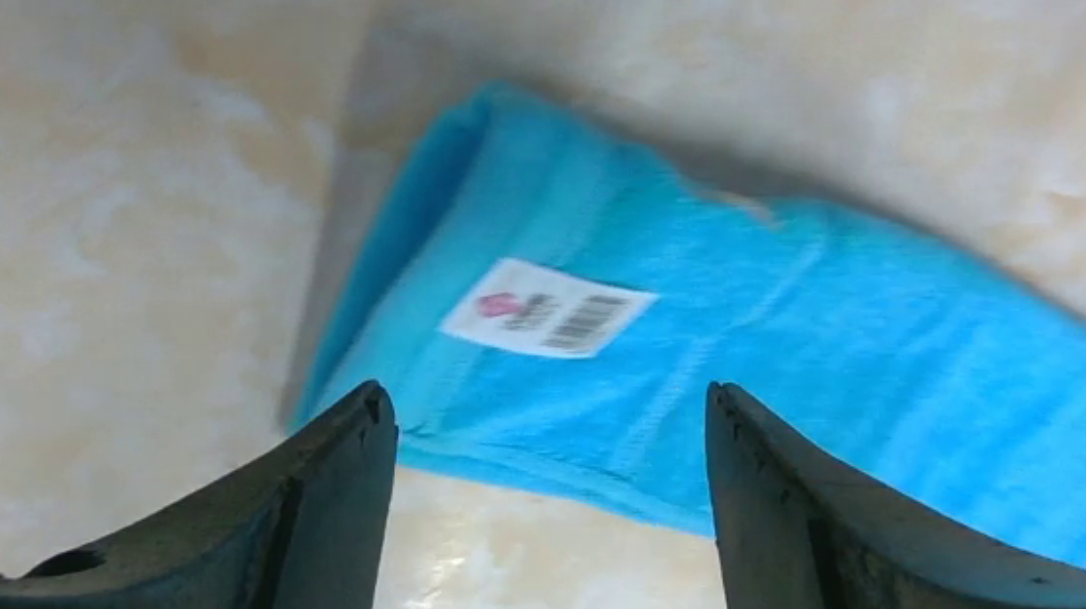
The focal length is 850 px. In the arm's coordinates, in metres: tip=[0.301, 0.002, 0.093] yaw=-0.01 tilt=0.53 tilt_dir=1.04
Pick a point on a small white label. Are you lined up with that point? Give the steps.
Small white label: pixel (532, 311)
Going straight down, the gripper lands at: (486, 295)
Gap right in the picture ≈ 0.012 m
Gap up in the picture ≈ -0.007 m
Picture right, in the arm's axes = (cos(yaw), sin(yaw)) = (cos(-0.01), sin(-0.01)) = (1.000, -0.010)
Picture up, in the arm's axes = (-sin(yaw), cos(yaw)) = (0.010, 1.000)
Move = gap right × picture right + gap up × picture up = 0.012 × (1.000, -0.010) + (-0.007) × (0.010, 1.000) = (0.012, -0.007) m
New position = tip + move = (0.301, 0.002) + (0.012, -0.007) = (0.313, -0.005) m
Length of the move = √(0.012² + (-0.007)²) = 0.014 m
Lined up (within 0.02 m)? 0.014 < 0.02, so yes
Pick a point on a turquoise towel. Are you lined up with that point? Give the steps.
Turquoise towel: pixel (922, 365)
Going straight down, the gripper lands at: (486, 295)
Gap right in the picture ≈ 0.151 m
Gap up in the picture ≈ -0.053 m
Picture right, in the arm's axes = (cos(yaw), sin(yaw)) = (cos(-0.01), sin(-0.01)) = (1.000, -0.010)
Picture up, in the arm's axes = (-sin(yaw), cos(yaw)) = (0.010, 1.000)
Move = gap right × picture right + gap up × picture up = 0.151 × (1.000, -0.010) + (-0.053) × (0.010, 1.000) = (0.150, -0.055) m
New position = tip + move = (0.301, 0.002) + (0.150, -0.055) = (0.451, -0.053) m
Length of the move = √(0.150² + (-0.055)²) = 0.160 m
Lined up (within 0.02 m)? 0.160 ≥ 0.02, so no
